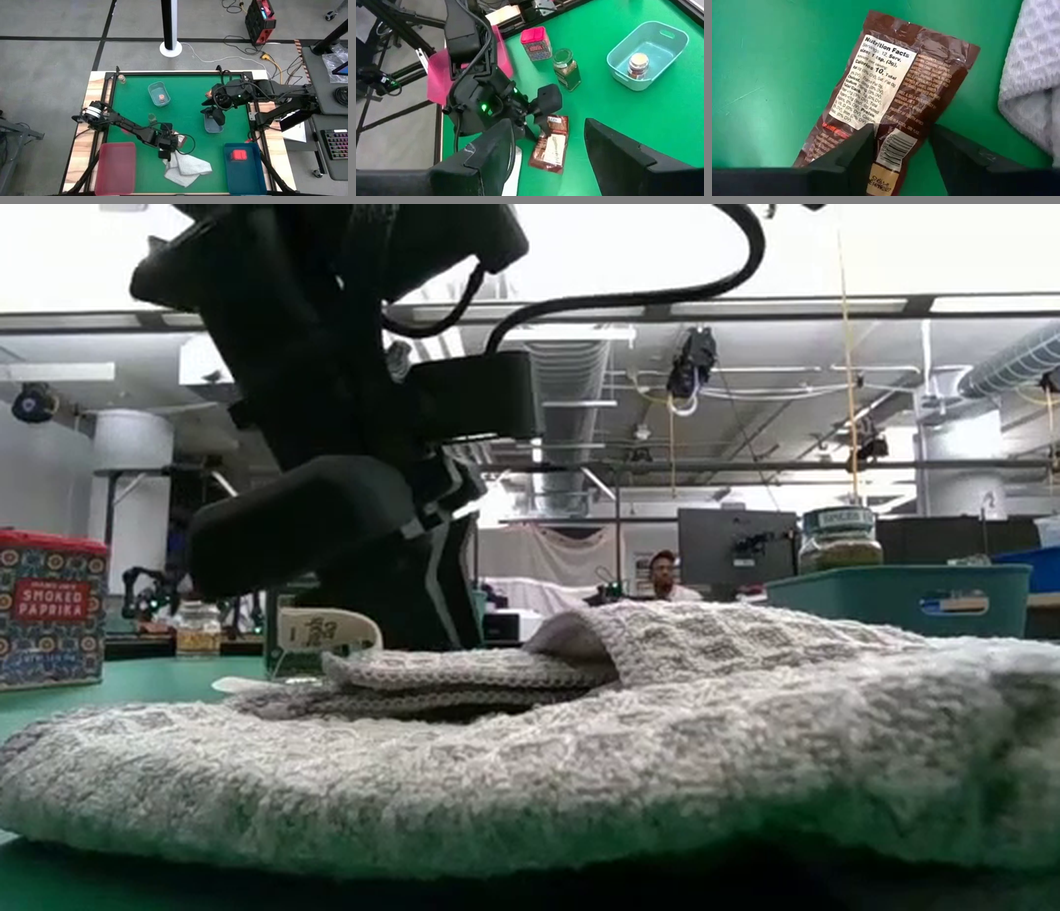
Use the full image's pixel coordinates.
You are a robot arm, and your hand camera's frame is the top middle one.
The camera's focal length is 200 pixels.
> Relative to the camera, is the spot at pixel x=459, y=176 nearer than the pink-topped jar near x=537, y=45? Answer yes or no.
yes
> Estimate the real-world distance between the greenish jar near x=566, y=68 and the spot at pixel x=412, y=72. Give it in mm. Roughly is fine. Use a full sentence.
A string stretched from the greenish jar near x=566, y=68 to the spot at pixel x=412, y=72 would measure 623 millimetres.
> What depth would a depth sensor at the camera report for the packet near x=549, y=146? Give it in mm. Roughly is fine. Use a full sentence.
From where the picture was taken, the packet near x=549, y=146 is about 433 millimetres away.
